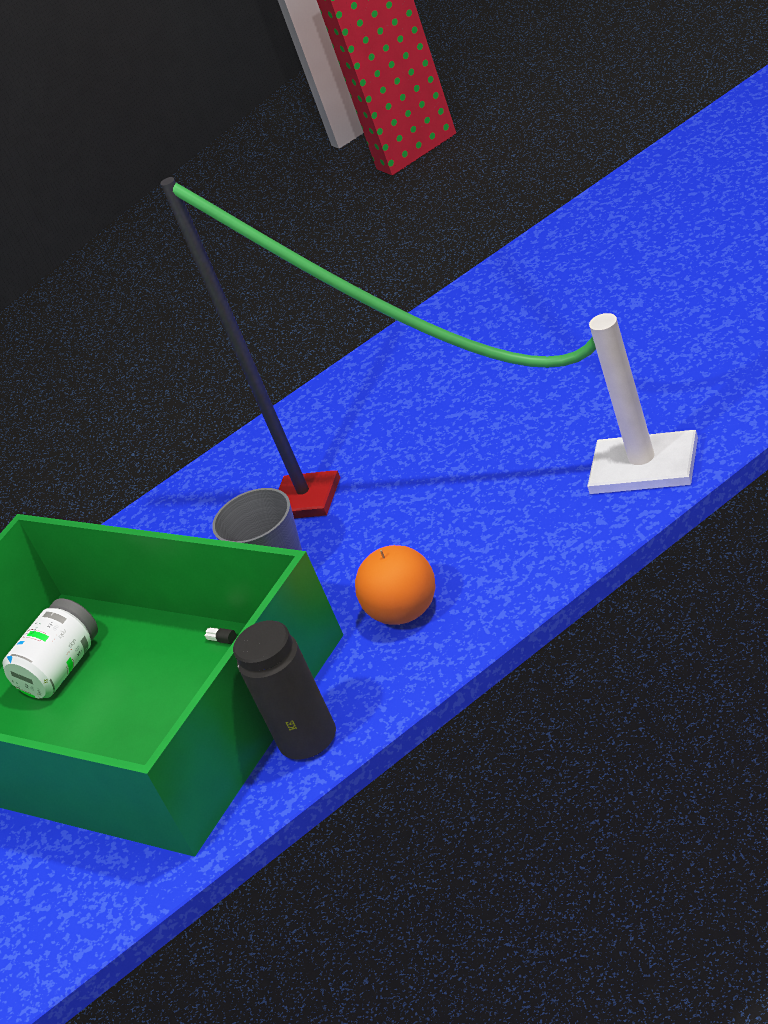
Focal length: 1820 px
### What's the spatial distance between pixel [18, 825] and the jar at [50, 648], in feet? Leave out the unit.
0.7

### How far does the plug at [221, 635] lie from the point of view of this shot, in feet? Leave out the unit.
6.4

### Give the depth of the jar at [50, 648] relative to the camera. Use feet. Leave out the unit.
6.4

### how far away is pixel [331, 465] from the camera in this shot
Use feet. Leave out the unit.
7.0

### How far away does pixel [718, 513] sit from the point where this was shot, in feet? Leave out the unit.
10.5

